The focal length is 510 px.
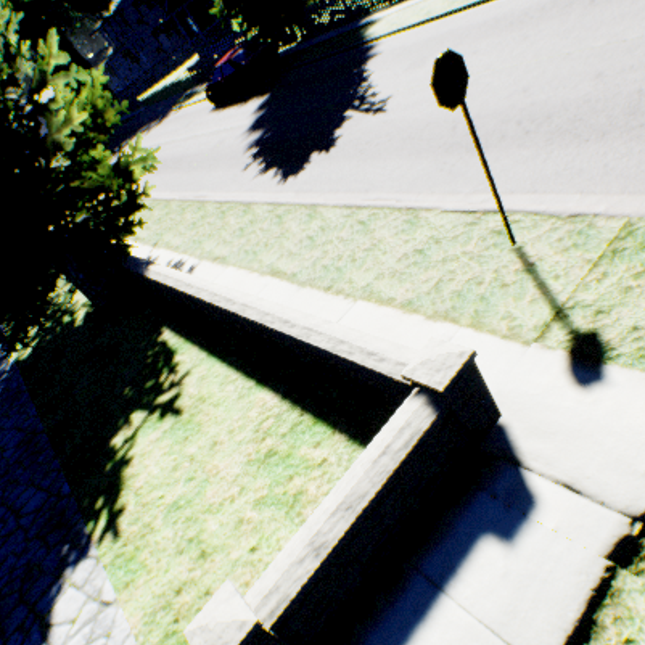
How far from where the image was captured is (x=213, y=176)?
16393 mm

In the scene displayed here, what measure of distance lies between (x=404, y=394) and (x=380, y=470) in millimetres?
1080

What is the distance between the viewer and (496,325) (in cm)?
539

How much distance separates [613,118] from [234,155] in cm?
1215

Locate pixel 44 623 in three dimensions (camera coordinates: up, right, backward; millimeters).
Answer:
(-3431, -3171, -5725)

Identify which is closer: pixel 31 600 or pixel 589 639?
pixel 589 639

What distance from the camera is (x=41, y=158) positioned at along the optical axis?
10936 millimetres

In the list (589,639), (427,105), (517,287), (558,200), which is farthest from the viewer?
(427,105)

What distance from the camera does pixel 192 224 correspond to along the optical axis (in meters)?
13.4

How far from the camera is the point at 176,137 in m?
25.5

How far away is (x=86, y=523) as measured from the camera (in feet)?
21.9

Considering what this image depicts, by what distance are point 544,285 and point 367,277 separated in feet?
8.31

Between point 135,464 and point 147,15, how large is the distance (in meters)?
76.5

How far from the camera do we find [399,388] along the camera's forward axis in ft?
15.7

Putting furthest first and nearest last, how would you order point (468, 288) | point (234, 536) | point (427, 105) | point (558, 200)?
point (427, 105), point (558, 200), point (468, 288), point (234, 536)

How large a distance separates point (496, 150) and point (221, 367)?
5.52 m

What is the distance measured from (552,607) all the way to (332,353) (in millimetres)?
2906

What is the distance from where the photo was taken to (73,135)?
11847mm

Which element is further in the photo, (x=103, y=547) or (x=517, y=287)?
(x=103, y=547)

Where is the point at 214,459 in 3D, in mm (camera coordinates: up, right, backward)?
(-1697, -1334, -6299)

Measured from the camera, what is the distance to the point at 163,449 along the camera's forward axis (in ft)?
23.0

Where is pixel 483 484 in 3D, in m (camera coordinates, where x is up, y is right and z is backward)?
(-1.33, 1.31, -4.18)

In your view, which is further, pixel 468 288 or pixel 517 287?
pixel 468 288
